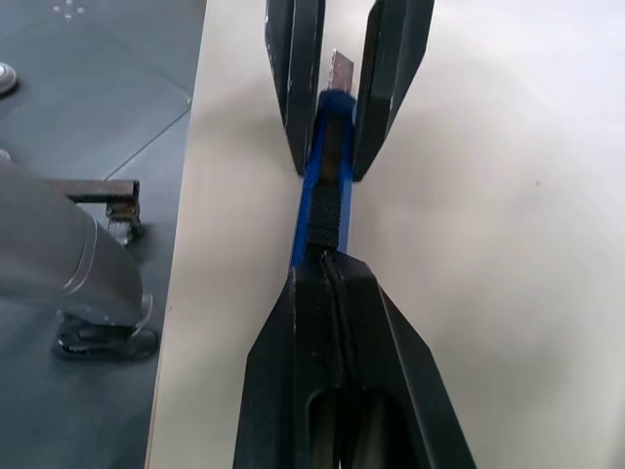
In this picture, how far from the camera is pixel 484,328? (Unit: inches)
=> 4.3
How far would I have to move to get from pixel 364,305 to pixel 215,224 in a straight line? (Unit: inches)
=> 2.3
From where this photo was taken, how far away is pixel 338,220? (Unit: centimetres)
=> 10.3
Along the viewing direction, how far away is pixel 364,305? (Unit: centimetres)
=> 6.7
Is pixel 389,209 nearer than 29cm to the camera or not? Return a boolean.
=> true
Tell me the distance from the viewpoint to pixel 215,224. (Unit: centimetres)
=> 11.1
